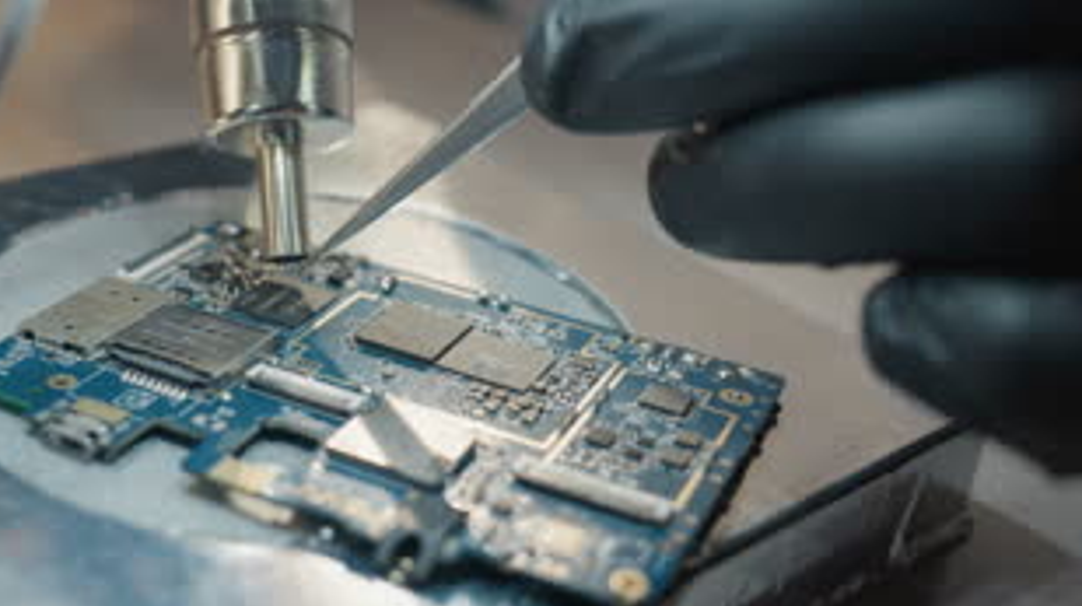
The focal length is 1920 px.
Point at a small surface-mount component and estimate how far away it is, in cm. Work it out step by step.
Location: (593, 492)
Endpoints: (516, 467), (670, 513)
Apparent size = sqrt((670 - 516)**2 + (513 - 467)**2) = 161 px
Real size ~ 1.6 cm
Distance from the camera = focal length * real size / apparent size = 1920 * 1.6 / 161 = 19.1 cm
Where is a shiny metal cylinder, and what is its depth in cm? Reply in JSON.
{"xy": [271, 8], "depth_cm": 21.3}
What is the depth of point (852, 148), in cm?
17.9
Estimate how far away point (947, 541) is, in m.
0.223
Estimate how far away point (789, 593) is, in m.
0.206
